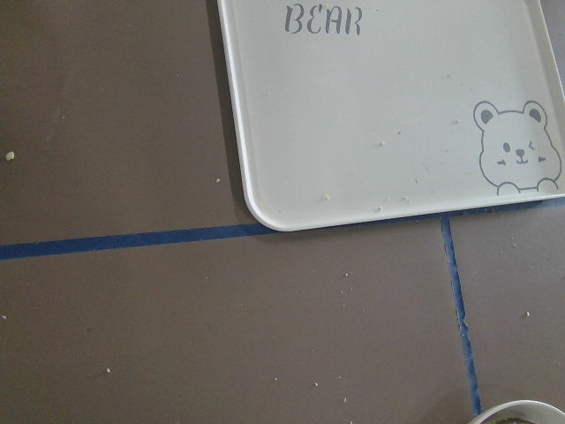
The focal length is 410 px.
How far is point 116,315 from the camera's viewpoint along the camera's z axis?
0.969 feet

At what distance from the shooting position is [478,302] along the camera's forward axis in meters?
0.394

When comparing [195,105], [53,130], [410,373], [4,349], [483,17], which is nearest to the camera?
[4,349]

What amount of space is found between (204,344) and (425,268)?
0.691 ft

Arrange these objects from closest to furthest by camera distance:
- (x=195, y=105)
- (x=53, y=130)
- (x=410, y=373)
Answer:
(x=53, y=130), (x=195, y=105), (x=410, y=373)

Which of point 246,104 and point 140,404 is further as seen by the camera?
point 246,104

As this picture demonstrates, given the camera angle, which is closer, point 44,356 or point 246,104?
point 44,356

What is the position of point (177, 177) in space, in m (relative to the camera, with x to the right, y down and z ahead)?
(-0.084, -0.029, 0.324)

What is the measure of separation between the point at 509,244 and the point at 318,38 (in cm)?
27.9

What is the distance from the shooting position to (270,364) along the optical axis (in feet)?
1.062

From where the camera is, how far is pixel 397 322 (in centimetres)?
36.4

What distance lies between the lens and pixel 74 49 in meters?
0.316

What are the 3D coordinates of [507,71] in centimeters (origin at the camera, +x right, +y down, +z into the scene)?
(24.8, -15.9, 45.4)

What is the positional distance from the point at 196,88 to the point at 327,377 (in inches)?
10.29

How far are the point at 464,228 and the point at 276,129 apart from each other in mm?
209

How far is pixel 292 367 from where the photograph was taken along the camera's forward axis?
328mm

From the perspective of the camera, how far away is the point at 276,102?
0.360 metres

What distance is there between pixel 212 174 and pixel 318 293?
13.2 cm

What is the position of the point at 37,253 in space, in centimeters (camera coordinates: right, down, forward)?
(-17.1, 2.8, 28.6)

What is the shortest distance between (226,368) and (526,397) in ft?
0.967

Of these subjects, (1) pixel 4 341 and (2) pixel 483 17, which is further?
(2) pixel 483 17

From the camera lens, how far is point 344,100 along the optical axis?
0.382 meters

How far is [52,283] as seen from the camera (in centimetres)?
28.6
